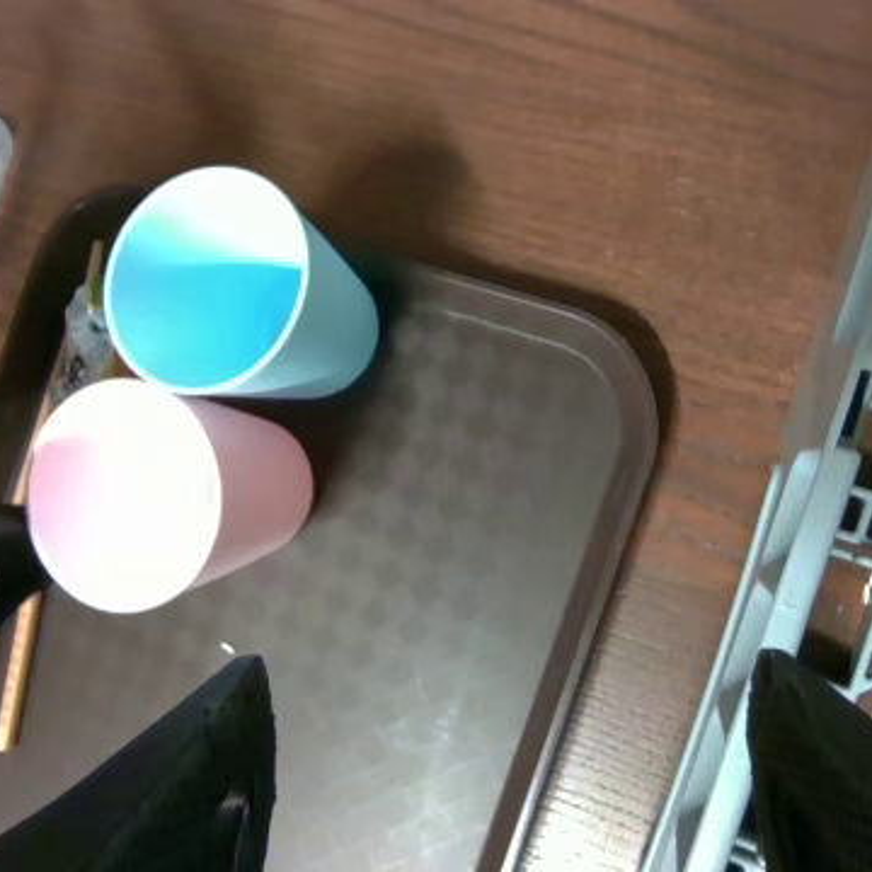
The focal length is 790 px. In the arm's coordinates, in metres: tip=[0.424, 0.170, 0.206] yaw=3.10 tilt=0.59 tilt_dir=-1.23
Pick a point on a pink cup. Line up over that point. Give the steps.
Pink cup: at (173, 488)
Where the gripper would land: (655, 587)
Offset right in the picture: about -0.157 m
Offset up in the picture: about 0.035 m
Picture right, in the arm's axes = (cos(yaw), sin(yaw)) = (cos(3.10), sin(3.10)) = (-0.999, 0.042)
Picture up, in the arm's axes = (-sin(yaw), cos(yaw)) = (-0.042, -0.999)
Move = offset right * picture right + offset up * picture up = -0.157 * (-0.999, 0.042) + 0.035 * (-0.042, -0.999) = (0.155, -0.042) m
Target = tip + move = (0.424, 0.170) + (0.155, -0.042) = (0.579, 0.128) m
Length of the move = sqrt(0.155^2 + (-0.042)^2) = 0.161 m
Lined up already (within 0.02 m)? 0.161 >= 0.02, so no
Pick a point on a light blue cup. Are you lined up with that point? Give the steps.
Light blue cup: at (243, 318)
Where the gripper would land: (655, 587)
Offset right in the picture: about -0.152 m
Offset up in the picture: about 0.101 m
Picture right, in the arm's axes = (cos(yaw), sin(yaw)) = (cos(3.10), sin(3.10)) = (-0.999, 0.042)
Picture up, in the arm's axes = (-sin(yaw), cos(yaw)) = (-0.042, -0.999)
Move = offset right * picture right + offset up * picture up = -0.152 * (-0.999, 0.042) + 0.101 * (-0.042, -0.999) = (0.148, -0.107) m
Target = tip + move = (0.424, 0.170) + (0.148, -0.107) = (0.572, 0.063) m
Length of the move = sqrt(0.148^2 + (-0.107)^2) = 0.183 m
Lined up (within 0.02 m)? 0.183 >= 0.02, so no
